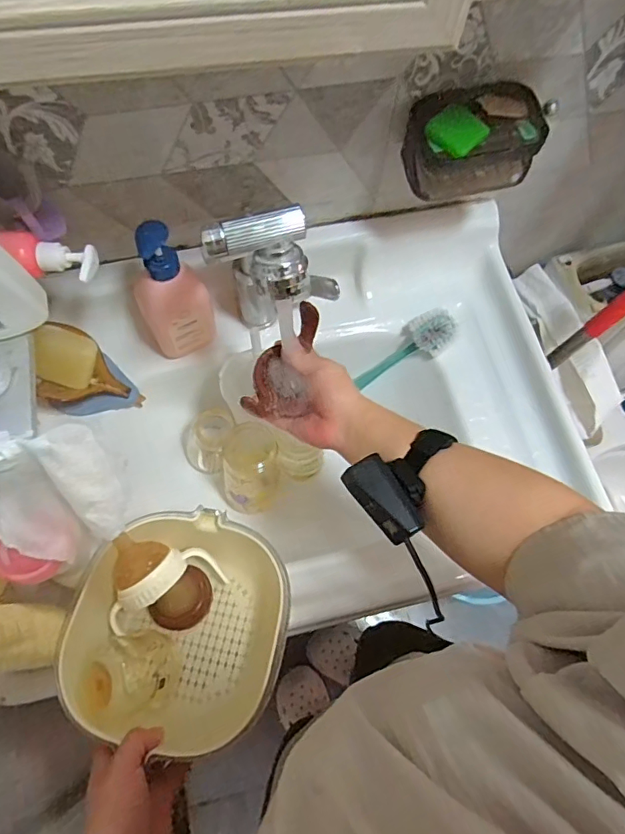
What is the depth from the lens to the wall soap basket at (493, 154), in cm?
52.9
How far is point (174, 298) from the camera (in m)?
0.54
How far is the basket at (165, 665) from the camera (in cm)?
47.8
